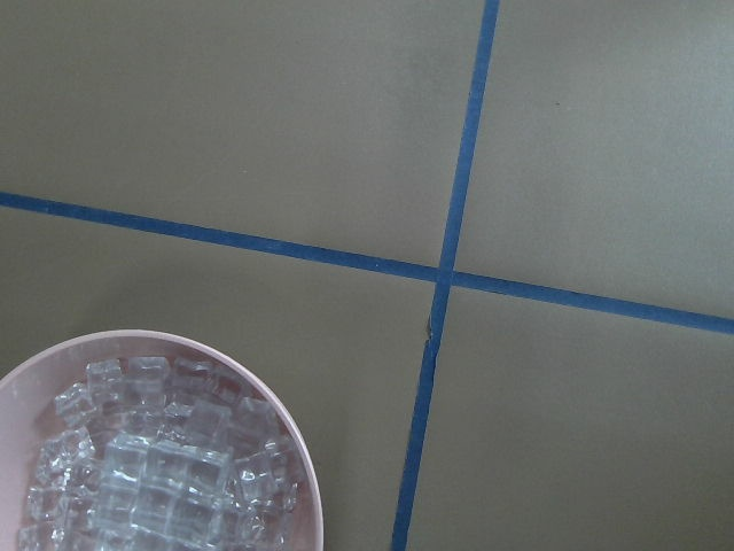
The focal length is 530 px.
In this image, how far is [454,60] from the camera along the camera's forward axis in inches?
15.00

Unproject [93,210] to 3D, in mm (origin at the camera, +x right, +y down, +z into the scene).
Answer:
(-198, -45, 381)

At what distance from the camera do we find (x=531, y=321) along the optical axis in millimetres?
361

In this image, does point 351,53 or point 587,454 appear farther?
point 351,53

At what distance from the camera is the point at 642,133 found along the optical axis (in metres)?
0.370

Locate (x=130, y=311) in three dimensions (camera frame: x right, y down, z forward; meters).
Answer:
(-0.168, 0.027, 0.373)

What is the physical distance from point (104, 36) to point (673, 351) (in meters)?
0.464

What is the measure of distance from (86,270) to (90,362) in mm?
96

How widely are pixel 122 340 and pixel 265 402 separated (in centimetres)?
8.7

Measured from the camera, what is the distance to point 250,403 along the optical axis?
315 millimetres

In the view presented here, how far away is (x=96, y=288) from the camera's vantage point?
37.6 cm

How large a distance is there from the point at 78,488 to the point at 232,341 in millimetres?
124

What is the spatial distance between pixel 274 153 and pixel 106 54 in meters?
0.149

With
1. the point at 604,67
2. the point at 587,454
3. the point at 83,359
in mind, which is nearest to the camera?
the point at 83,359

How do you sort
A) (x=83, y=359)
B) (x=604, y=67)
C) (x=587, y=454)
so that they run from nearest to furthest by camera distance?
(x=83, y=359), (x=587, y=454), (x=604, y=67)

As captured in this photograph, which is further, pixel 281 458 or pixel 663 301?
pixel 663 301

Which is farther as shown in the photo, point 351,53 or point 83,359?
point 351,53

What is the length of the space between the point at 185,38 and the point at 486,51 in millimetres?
221

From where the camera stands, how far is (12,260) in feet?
1.248

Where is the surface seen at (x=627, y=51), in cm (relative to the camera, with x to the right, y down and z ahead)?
(18.5, -15.8, 37.7)

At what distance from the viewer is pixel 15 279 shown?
37.9 centimetres

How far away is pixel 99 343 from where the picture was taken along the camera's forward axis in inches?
11.18

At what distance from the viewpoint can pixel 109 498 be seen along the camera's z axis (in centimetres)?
30.7
